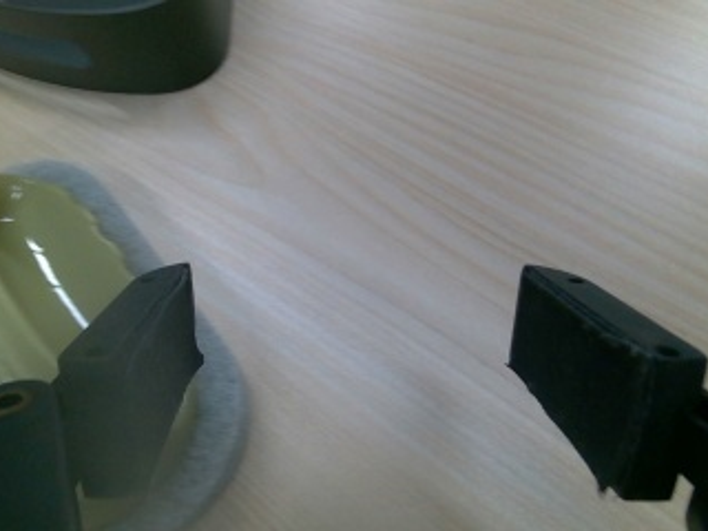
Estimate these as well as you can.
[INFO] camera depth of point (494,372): 0.161m.
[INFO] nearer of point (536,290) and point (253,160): Point (536,290).
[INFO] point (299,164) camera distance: 0.191m.
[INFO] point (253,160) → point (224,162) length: 0.012m.
